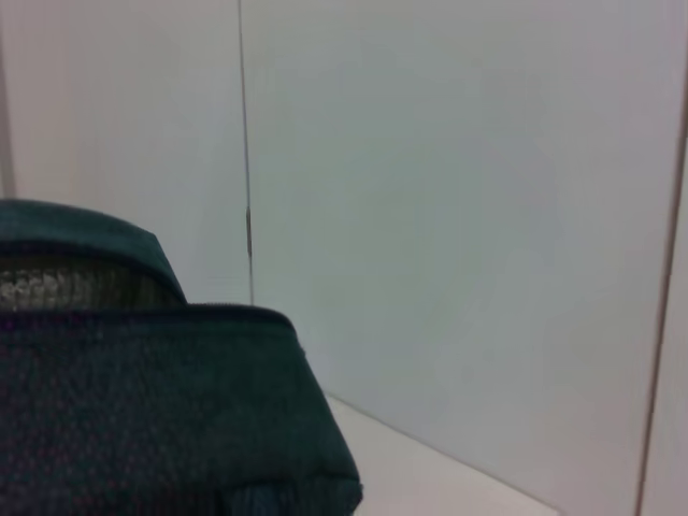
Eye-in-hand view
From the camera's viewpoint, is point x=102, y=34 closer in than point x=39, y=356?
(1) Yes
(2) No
(2)
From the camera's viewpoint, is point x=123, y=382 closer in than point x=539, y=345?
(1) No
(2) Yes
(2)
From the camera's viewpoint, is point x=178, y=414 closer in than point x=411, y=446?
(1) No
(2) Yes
(2)
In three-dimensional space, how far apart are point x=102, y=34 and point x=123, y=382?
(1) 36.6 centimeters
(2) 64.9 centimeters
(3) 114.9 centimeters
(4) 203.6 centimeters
(2)
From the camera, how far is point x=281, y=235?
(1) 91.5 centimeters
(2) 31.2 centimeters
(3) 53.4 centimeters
(3)
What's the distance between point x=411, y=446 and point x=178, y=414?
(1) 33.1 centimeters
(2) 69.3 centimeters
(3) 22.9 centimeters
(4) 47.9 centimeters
(1)
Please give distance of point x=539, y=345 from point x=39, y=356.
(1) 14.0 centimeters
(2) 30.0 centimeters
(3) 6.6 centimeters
(2)
